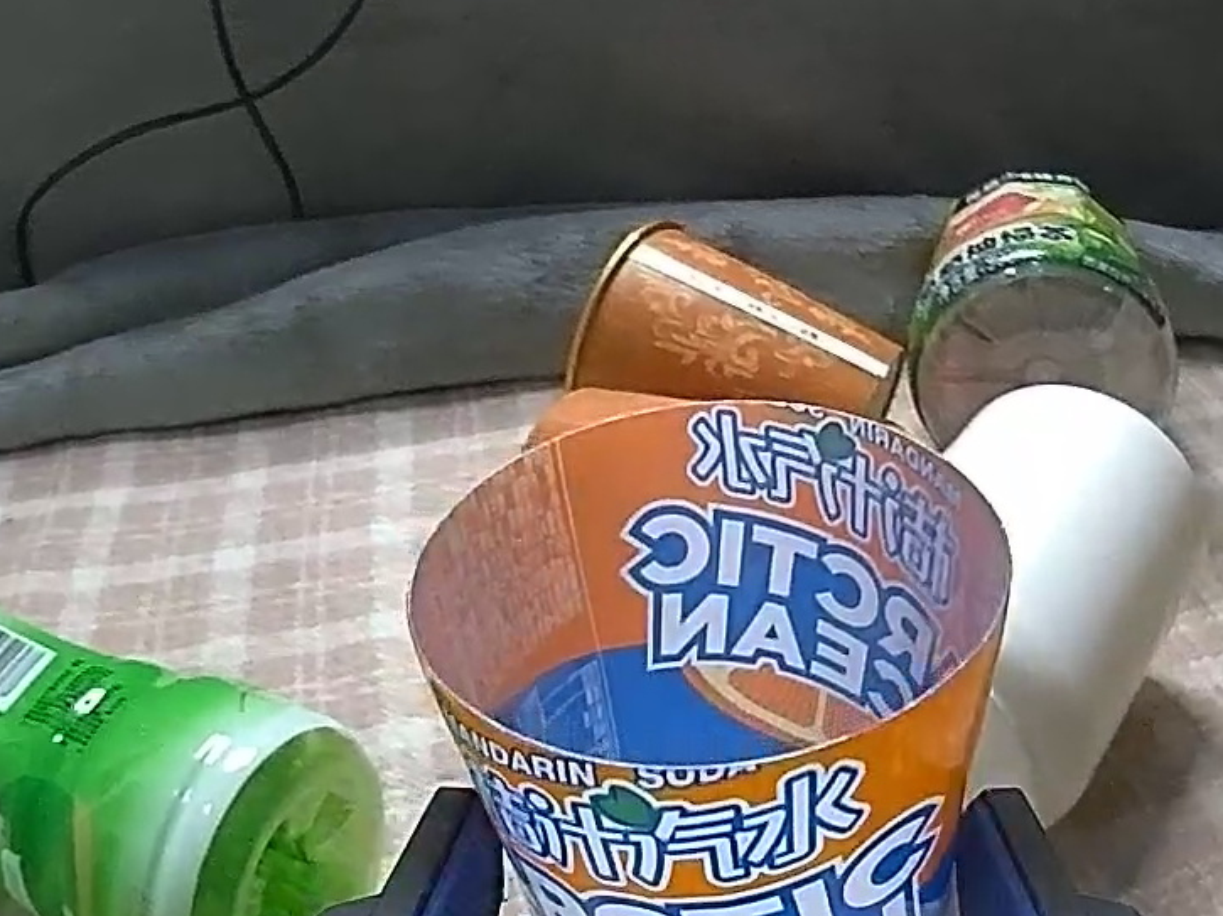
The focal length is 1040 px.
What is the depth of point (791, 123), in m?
0.368
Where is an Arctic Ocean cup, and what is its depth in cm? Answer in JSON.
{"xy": [727, 824], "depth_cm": 8.7}
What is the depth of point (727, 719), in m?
0.144
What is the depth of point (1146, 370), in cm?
28.6
